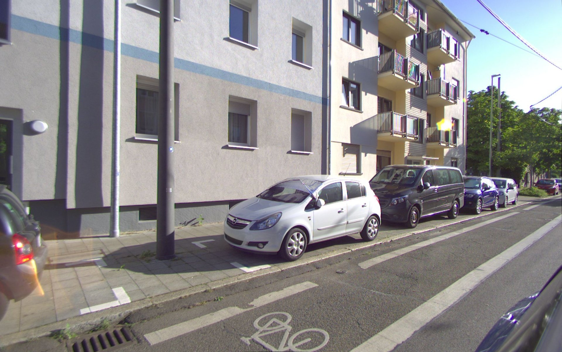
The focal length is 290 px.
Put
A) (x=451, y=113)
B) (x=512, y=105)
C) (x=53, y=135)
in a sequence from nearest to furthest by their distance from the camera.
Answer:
1. (x=53, y=135)
2. (x=451, y=113)
3. (x=512, y=105)

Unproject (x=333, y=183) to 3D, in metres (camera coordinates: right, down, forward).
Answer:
(1.25, 0.23, 6.45)

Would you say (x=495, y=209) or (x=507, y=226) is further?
(x=495, y=209)

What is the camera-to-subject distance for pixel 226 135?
849 centimetres

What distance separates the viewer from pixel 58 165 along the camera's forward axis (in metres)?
6.02

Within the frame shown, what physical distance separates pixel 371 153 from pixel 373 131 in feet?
3.36

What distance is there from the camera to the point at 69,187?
6090mm

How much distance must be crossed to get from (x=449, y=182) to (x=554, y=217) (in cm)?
484

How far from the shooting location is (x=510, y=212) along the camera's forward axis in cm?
1276

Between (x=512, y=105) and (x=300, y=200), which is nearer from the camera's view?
(x=300, y=200)

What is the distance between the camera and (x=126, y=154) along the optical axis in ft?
22.2

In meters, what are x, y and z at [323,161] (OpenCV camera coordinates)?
(1.79, -0.41, 11.23)

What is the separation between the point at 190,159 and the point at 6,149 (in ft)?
12.0

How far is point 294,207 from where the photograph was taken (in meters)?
5.33

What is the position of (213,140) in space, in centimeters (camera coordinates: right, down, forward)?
(-180, -87, 821)

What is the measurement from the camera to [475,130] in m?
27.6

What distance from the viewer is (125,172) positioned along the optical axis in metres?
6.78

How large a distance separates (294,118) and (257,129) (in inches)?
81.4

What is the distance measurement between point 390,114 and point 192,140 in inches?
387

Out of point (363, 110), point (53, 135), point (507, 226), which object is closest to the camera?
point (53, 135)

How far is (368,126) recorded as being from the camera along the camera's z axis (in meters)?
13.5

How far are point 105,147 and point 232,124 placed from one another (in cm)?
390
